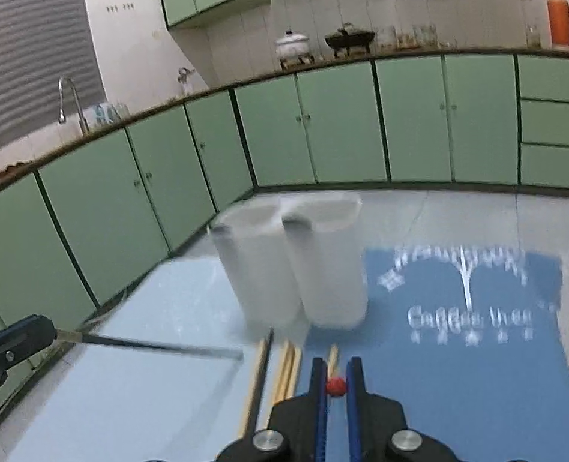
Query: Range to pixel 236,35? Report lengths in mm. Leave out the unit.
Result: 2614
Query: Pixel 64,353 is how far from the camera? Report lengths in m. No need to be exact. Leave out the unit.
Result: 1.37
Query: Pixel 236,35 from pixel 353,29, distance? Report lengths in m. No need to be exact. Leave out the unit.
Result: 1.09
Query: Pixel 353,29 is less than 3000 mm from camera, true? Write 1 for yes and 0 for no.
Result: 1
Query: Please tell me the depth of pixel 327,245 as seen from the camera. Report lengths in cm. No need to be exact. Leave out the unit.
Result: 33
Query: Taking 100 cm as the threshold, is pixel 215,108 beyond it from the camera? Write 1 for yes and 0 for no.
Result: 1
